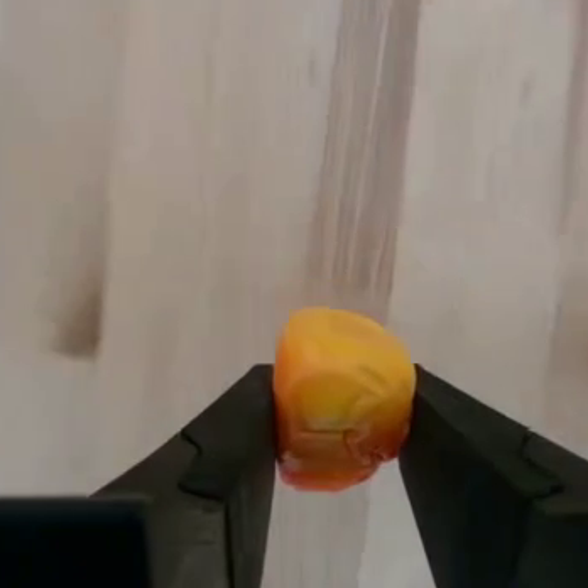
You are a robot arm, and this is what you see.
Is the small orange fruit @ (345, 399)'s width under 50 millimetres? Yep.
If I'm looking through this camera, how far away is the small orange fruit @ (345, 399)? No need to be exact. Somewhere near 9 centimetres.
